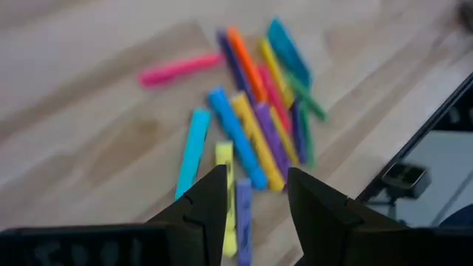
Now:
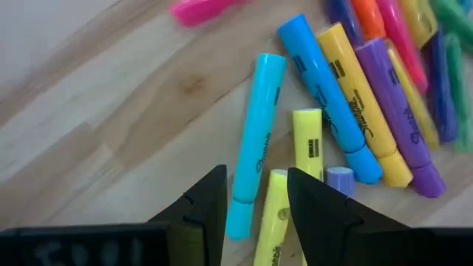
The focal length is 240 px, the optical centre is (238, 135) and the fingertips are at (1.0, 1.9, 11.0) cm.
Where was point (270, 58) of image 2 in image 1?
[202, 113]
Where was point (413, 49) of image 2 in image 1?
[284, 109]
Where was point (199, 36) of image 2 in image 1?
[155, 95]
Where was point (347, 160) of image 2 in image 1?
[248, 175]
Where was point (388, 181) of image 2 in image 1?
[271, 187]
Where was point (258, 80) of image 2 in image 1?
[194, 124]
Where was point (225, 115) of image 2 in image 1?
[170, 148]
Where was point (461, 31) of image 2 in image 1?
[307, 100]
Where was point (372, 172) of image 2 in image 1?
[263, 182]
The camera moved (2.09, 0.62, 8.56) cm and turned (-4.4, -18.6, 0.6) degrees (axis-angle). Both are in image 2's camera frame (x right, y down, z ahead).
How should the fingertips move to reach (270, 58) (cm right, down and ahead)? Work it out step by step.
In image 1: (202, 113)
Lens distortion: small
With the camera's turn undone = (202, 113) rotated by (4.4, 18.6, -0.6) degrees = (280, 94)
Shift in y = 94 - 58 = 36 px
Pixels from centre = 94 - 135 = -41 px
Depth = (focal length · move down - pixels from centre · move ahead) / shift = (240 · 0.62 - (-41) · 8.56) / 36 = (148.8 - (-350.96)) / 36 = 499.76 / 36 = 13.9 cm
Right of the camera = (x - centre x) · depth / focal length = (270 - 238) · 13.9 / 240 = 1.9 cm
Down from the camera = (y - centre y) · depth / focal length = (58 - 135) · 13.9 / 240 = -4.5 cm
From the fingertips = (right, down, depth) - fingertips = (1.9, -4.5, 13.9) - (1.0, 1.9, 11.0) = (0.9, -6.4, 2.9) cm
Would closing now pinch that exact spot? no
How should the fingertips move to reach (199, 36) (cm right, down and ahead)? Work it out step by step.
In image 1: (155, 95)
Lens distortion: small
With the camera's turn undone = (155, 95) rotated by (4.4, 18.6, -0.6) degrees = (235, 79)
Shift in y = 79 - 36 = 43 px
Pixels from centre = 79 - 135 = -56 px
Depth = (focal length · move down - pixels from centre · move ahead) / shift = (240 · 0.62 - (-56) · 8.56) / 43 = (148.8 - (-479.36)) / 43 = 628.16 / 43 = 14.6 cm
Right of the camera = (x - centre x) · depth / focal length = (199 - 238) · 14.6 / 240 = -2.4 cm
Down from the camera = (y - centre y) · depth / focal length = (36 - 135) · 14.6 / 240 = -6.0 cm
From the fingertips = (right, down, depth) - fingertips = (-2.4, -6.0, 14.6) - (1.0, 1.9, 11.0) = (-3.4, -7.9, 3.6) cm
Would closing now pinch that exact spot? no
